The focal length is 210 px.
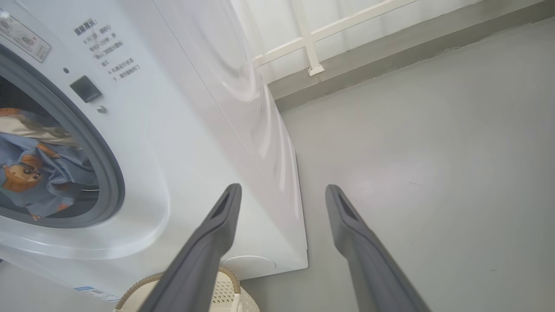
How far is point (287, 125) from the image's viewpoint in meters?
0.944

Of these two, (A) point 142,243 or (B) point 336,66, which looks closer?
(A) point 142,243

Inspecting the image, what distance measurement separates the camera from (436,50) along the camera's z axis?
84.9 centimetres

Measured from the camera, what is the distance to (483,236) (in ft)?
1.255

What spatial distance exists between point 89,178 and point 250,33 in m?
0.969

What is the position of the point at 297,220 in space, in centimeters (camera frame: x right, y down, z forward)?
(4.6, 10.4, 47.4)

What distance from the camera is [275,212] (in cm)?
34.1

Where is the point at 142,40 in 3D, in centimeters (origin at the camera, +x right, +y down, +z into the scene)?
(-10.7, -10.7, 16.5)

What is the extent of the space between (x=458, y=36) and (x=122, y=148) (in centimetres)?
119.5

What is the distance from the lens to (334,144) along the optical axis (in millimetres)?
732

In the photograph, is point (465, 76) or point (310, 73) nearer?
point (465, 76)

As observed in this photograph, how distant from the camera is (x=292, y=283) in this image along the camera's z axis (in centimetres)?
46.6

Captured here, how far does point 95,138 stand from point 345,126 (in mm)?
718

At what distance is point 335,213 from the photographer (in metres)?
0.089

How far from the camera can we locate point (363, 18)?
930 millimetres

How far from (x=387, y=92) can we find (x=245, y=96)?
0.684 meters

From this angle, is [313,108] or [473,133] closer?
[473,133]

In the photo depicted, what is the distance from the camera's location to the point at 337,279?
435 millimetres

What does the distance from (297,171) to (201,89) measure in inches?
20.06

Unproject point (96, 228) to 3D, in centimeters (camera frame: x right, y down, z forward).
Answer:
(-31.9, 9.7, 37.1)

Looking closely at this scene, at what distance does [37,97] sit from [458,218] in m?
0.676

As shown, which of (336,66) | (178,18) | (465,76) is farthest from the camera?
(336,66)

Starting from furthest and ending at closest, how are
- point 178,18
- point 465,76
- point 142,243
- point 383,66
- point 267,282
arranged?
point 383,66 > point 465,76 > point 267,282 > point 142,243 > point 178,18
